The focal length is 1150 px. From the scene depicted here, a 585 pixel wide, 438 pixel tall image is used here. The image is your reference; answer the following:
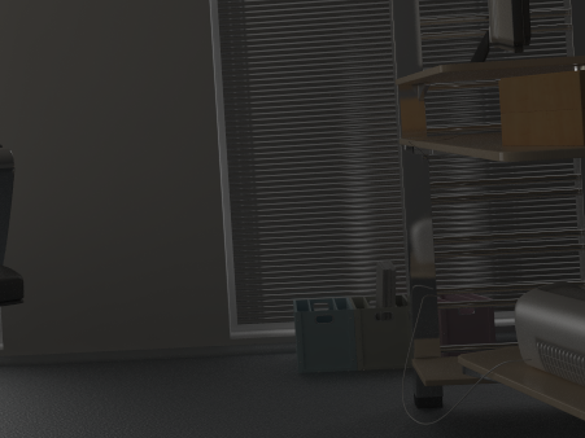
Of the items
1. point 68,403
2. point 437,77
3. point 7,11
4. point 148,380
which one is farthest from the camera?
point 7,11

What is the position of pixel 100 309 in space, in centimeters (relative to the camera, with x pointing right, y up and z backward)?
(-67, -32, -402)

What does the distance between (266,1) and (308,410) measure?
151 centimetres

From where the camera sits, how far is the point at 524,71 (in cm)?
259

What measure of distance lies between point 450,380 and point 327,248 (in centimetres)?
123

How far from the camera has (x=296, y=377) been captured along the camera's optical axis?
363 cm

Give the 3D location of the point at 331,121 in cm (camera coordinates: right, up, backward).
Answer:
(13, 34, -405)

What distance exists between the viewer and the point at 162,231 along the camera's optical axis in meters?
4.00

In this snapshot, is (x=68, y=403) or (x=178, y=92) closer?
(x=68, y=403)

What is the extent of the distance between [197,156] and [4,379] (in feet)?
3.26

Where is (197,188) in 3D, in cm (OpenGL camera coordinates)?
(-33, 11, -399)

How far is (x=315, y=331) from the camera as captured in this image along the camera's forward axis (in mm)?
3686

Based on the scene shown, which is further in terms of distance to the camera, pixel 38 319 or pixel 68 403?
pixel 38 319

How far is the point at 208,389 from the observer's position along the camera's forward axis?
3.52 metres

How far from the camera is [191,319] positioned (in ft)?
13.2

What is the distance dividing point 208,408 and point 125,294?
851 millimetres

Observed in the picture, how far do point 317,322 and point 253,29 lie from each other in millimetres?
1038

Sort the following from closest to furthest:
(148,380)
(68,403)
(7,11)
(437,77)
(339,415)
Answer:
(437,77), (339,415), (68,403), (148,380), (7,11)

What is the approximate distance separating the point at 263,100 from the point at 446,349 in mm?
1238

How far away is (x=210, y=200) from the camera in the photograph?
3.99m

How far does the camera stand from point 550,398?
2121 mm

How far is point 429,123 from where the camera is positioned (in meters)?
4.06
